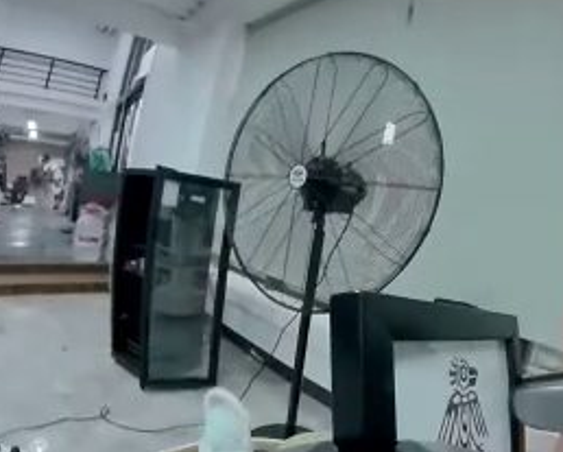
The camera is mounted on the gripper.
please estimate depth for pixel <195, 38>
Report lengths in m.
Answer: 3.365 m.
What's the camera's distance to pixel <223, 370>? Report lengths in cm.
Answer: 185.9 cm.
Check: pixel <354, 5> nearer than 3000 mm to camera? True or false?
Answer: True.
